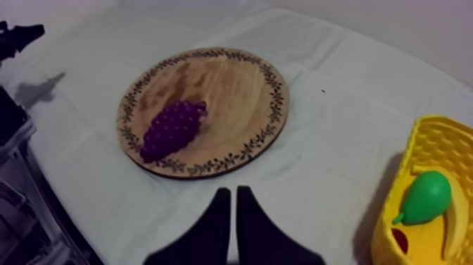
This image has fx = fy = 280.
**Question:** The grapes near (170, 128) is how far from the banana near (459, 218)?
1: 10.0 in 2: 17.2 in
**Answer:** 2

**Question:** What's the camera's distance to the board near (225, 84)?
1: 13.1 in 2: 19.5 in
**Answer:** 2

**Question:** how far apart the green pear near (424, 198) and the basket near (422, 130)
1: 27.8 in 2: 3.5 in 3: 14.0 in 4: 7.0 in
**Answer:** 2

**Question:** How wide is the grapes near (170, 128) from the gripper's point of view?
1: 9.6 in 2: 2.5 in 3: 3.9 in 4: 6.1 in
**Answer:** 2

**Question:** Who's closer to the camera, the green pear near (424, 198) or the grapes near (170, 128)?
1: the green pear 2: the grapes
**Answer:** 1

